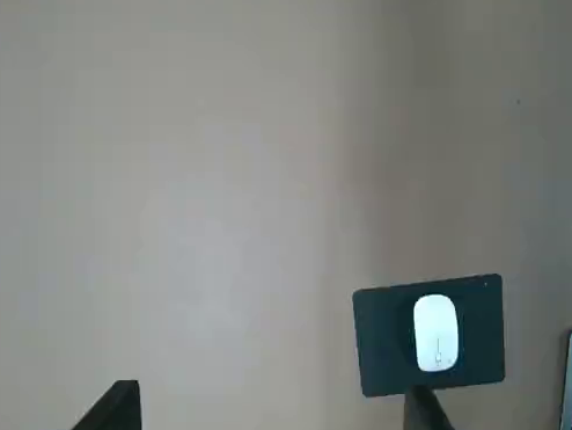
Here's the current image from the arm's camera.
The breadth of the white mouse is about 5.9 cm.
The longest measurement of the white mouse is around 11.0 cm.
